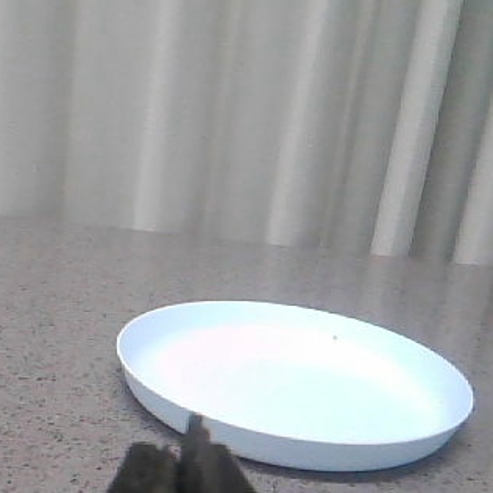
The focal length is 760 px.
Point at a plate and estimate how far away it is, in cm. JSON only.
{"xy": [294, 386], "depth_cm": 42.2}
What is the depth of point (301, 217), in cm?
74.6
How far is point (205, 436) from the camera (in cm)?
12.4
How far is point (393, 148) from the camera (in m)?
0.729
